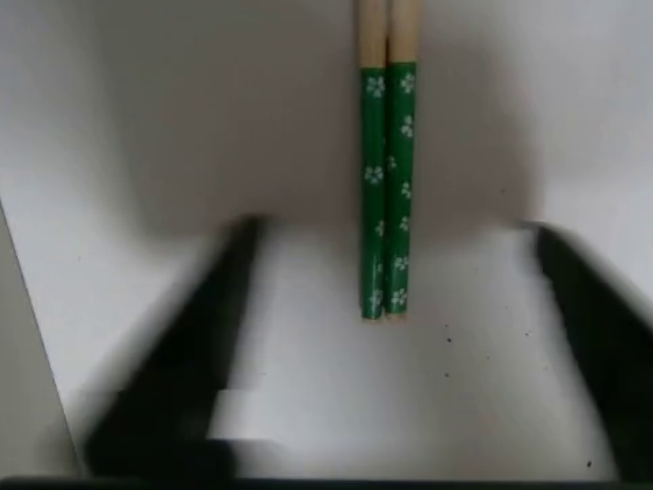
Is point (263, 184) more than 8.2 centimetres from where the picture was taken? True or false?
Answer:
True.
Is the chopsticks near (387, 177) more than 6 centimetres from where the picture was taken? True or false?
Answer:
True.
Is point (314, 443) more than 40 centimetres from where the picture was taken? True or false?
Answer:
False.
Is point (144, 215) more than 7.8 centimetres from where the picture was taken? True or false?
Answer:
True.
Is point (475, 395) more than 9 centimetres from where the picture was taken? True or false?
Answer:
True.
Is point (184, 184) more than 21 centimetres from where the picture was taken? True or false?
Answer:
False.
